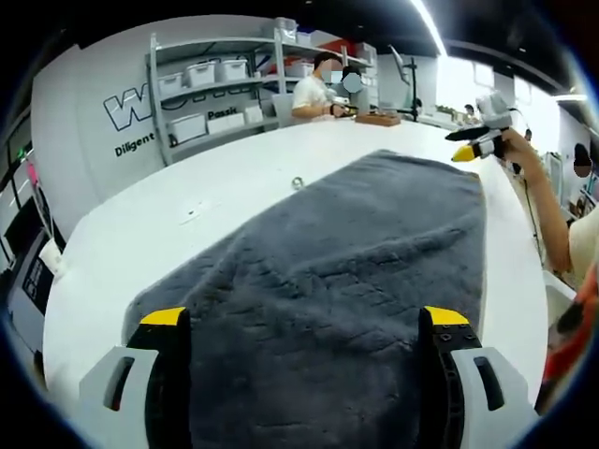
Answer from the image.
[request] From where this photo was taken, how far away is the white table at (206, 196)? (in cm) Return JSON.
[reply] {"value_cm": 37.9}
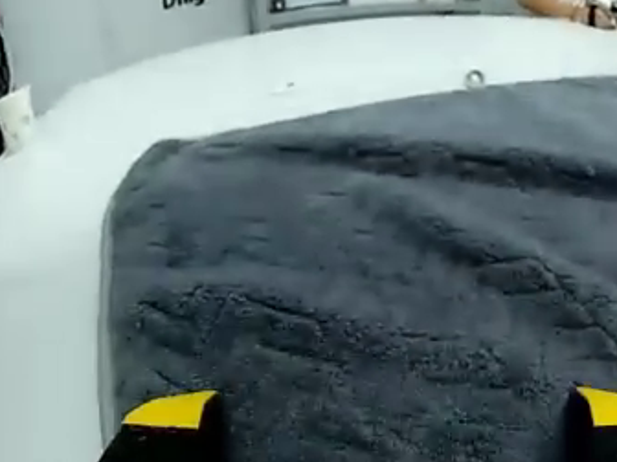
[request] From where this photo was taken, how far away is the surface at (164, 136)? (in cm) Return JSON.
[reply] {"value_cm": 35.6}
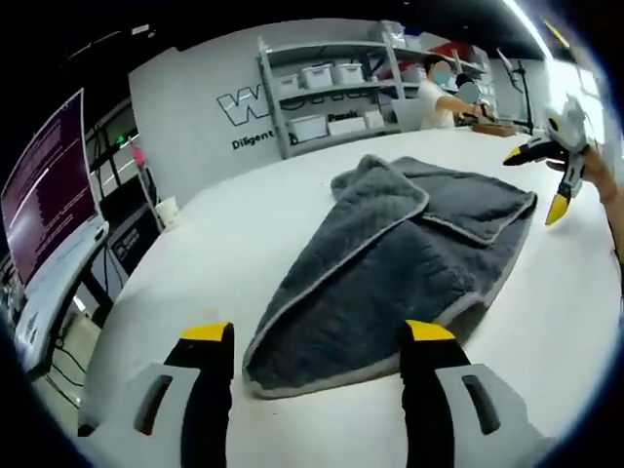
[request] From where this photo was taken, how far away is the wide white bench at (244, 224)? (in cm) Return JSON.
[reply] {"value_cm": 38.5}
